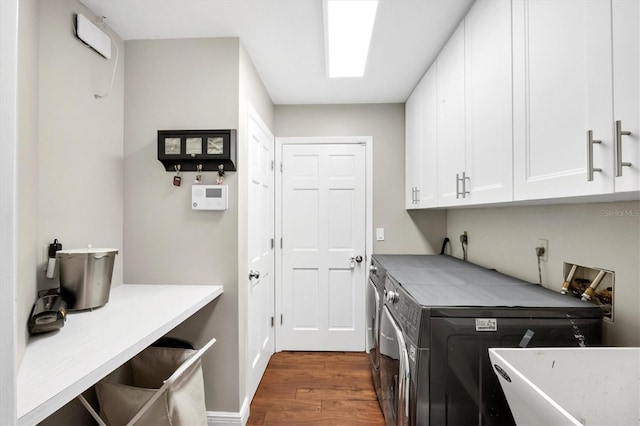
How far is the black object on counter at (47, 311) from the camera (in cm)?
104.8
